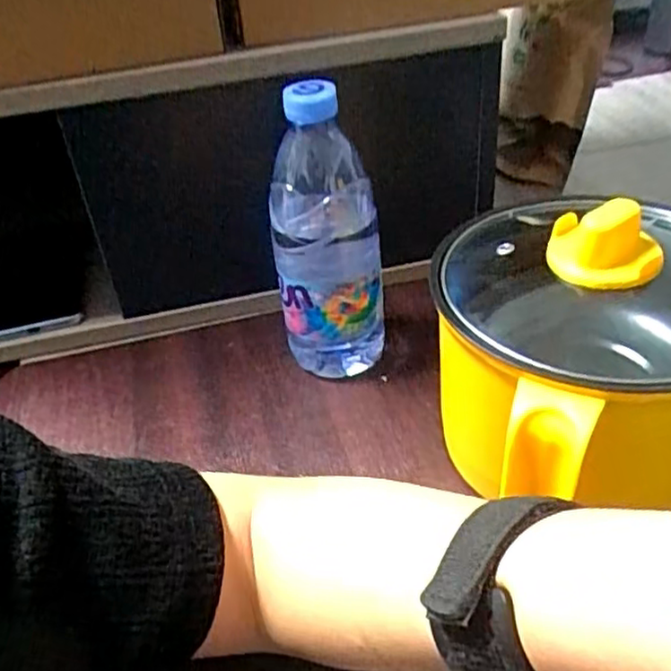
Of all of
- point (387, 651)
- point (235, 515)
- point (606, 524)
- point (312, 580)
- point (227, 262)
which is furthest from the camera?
point (227, 262)

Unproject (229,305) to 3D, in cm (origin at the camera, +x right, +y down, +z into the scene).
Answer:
(-8.6, -2.4, 57.1)

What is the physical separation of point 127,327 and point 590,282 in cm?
37.4

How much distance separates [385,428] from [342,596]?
0.658 ft

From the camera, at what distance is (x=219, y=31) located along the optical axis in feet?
1.754

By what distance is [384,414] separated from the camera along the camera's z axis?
0.474m

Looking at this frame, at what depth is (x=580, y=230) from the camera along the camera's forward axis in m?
0.338

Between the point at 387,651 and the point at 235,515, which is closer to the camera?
the point at 387,651

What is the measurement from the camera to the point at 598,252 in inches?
13.09

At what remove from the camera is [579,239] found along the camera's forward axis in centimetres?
34.0

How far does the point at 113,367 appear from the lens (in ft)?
1.825

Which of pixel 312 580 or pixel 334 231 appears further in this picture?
pixel 334 231

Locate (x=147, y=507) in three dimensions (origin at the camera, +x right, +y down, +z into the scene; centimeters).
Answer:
(-7.6, 6.9, 28.3)

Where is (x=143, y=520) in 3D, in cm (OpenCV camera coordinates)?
(-7.6, 7.3, 27.8)

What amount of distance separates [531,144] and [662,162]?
19.1cm

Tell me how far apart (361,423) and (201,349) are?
15.9 centimetres

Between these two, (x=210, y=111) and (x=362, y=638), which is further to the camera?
(x=210, y=111)

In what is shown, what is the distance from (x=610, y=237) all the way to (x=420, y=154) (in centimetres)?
32.4

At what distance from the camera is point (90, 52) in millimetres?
464

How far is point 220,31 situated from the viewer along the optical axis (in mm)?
530

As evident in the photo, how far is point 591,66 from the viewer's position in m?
0.575

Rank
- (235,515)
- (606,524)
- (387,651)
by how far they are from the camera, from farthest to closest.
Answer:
(235,515) > (387,651) > (606,524)

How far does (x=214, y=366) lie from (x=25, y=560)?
0.290m
